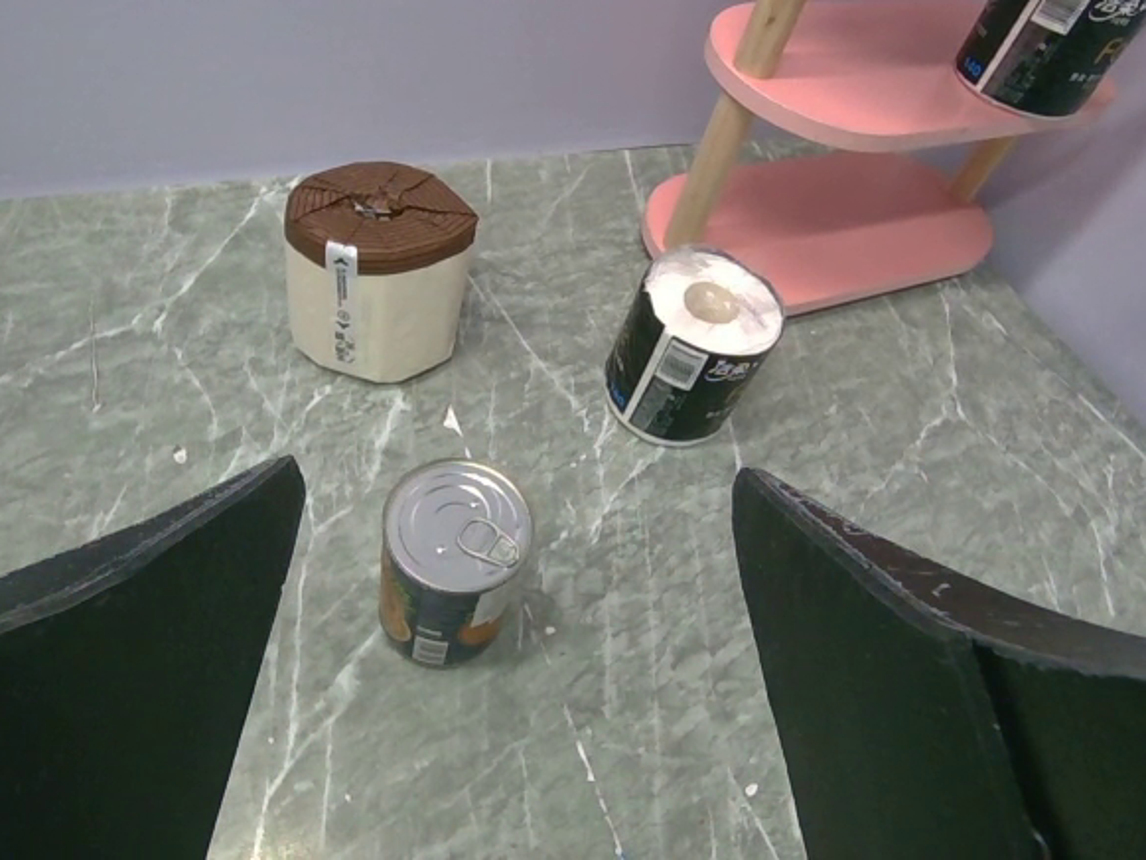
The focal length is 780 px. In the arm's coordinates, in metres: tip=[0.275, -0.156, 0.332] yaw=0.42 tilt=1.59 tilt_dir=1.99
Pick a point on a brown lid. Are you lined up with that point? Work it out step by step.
Brown lid: pixel (391, 210)
Where the gripper would land if it went straight down: (405, 829)
Offset right in the image: about -0.058 m
Offset up in the image: about 0.328 m
Image right, in the arm's axes = (cos(yaw), sin(yaw)) = (cos(0.42), sin(0.42)) = (0.913, 0.408)
Image up, in the arm's axes = (-sin(yaw), cos(yaw)) = (-0.408, 0.913)
Move = offset right * image right + offset up * image up = -0.058 * (0.913, 0.408) + 0.328 * (-0.408, 0.913) = (-0.187, 0.276) m
Goal = tip + move = (0.275, -0.156) + (-0.187, 0.276) = (0.088, 0.120) m
Distance to move = sqrt((-0.187)^2 + 0.276^2) = 0.333 m
Lined up (within 0.02 m)? 0.333 >= 0.02, so no
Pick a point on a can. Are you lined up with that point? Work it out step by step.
Can: pixel (456, 515)
Where the gripper would land if it went straight down: (405, 829)
Offset right in the image: about 0.004 m
Offset up in the image: about 0.117 m
Image right, in the arm's axes = (cos(yaw), sin(yaw)) = (cos(0.42), sin(0.42)) = (0.913, 0.408)
Image up, in the arm's axes = (-sin(yaw), cos(yaw)) = (-0.408, 0.913)
Move = offset right * image right + offset up * image up = 0.004 * (0.913, 0.408) + 0.117 * (-0.408, 0.913) = (-0.044, 0.108) m
Goal = tip + move = (0.275, -0.156) + (-0.044, 0.108) = (0.231, -0.048) m
Distance to move = sqrt((-0.044)^2 + 0.108^2) = 0.117 m
Lined up (within 0.02 m)? 0.117 >= 0.02, so no
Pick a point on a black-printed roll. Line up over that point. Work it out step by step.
Black-printed roll: pixel (701, 328)
Where the gripper would land if it went straight down: (405, 829)
Offset right in the image: about 0.149 m
Offset up in the image: about 0.272 m
Image right, in the arm's axes = (cos(yaw), sin(yaw)) = (cos(0.42), sin(0.42)) = (0.913, 0.408)
Image up, in the arm's axes = (-sin(yaw), cos(yaw)) = (-0.408, 0.913)
Move = offset right * image right + offset up * image up = 0.149 * (0.913, 0.408) + 0.272 * (-0.408, 0.913) = (0.025, 0.309) m
Goal = tip + move = (0.275, -0.156) + (0.025, 0.309) = (0.300, 0.153) m
Distance to move = sqrt(0.025^2 + 0.309^2) = 0.310 m
Lined up before moving (within 0.02 m)? 0.310 >= 0.02, so no
